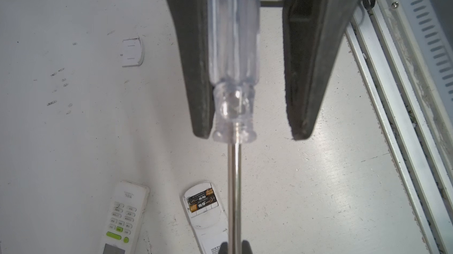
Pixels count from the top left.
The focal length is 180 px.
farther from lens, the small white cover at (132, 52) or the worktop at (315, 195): small white cover
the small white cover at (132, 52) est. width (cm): 4.2
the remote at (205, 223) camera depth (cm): 29.3
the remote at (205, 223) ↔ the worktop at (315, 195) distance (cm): 17.9
